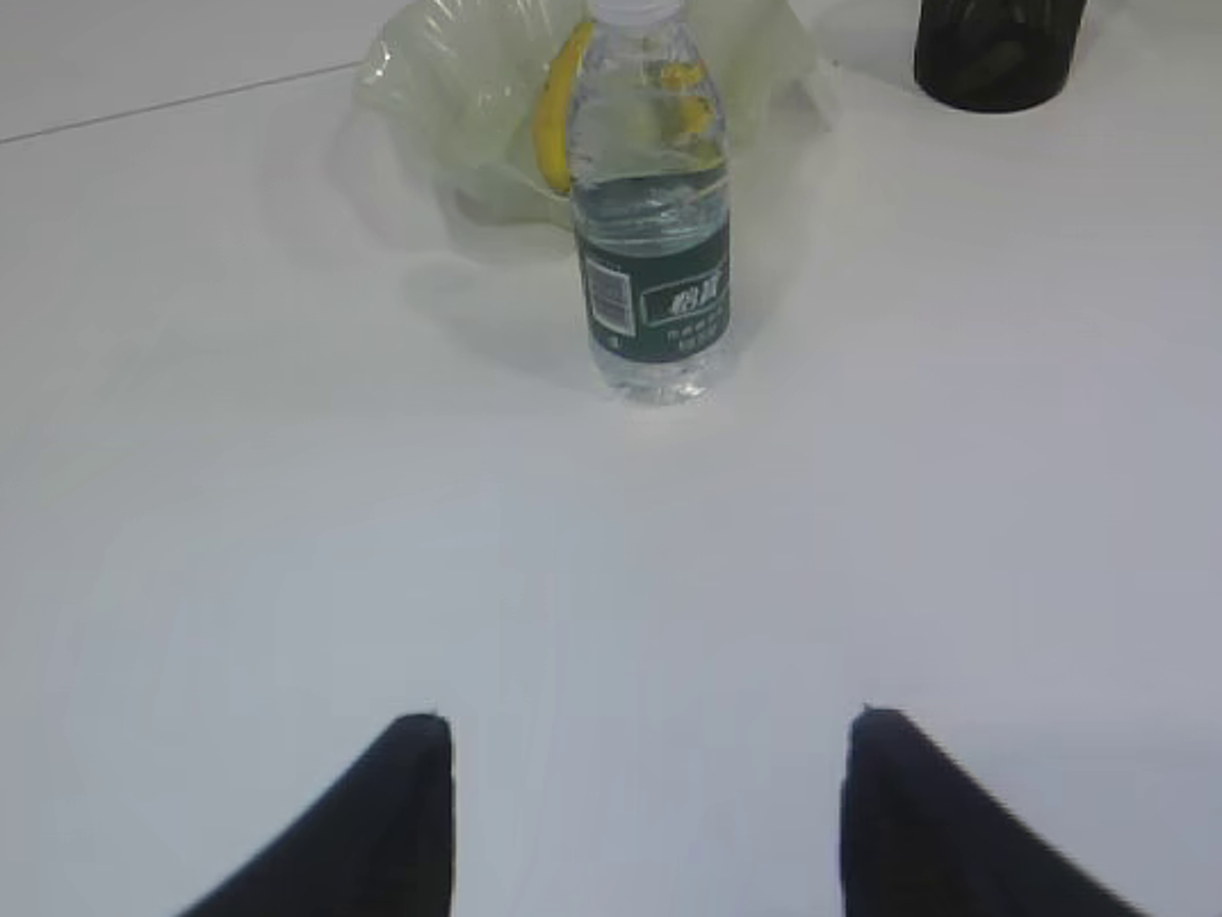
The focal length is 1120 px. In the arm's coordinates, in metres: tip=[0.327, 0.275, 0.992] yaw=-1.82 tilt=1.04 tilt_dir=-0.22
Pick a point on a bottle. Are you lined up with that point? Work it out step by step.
Bottle: at (653, 215)
Where the gripper would land, going straight down: below the picture
Offset right in the picture ~ -0.002 m
Offset up in the picture ~ 0.277 m
Picture right, in the arm's axes = (cos(yaw), sin(yaw)) = (cos(-1.82), sin(-1.82)) = (-0.247, -0.969)
Picture up, in the arm's axes = (-sin(yaw), cos(yaw)) = (0.969, -0.247)
Move = offset right * picture right + offset up * picture up = -0.002 * (-0.247, -0.969) + 0.277 * (0.969, -0.247) = (0.269, -0.066) m
New position = tip + move = (0.327, 0.275) + (0.269, -0.066) = (0.596, 0.209) m
Length of the move = sqrt(0.269**2 + (-0.066)**2) = 0.277 m
Lined up (within 0.02 m)? 0.277 >= 0.02, so no
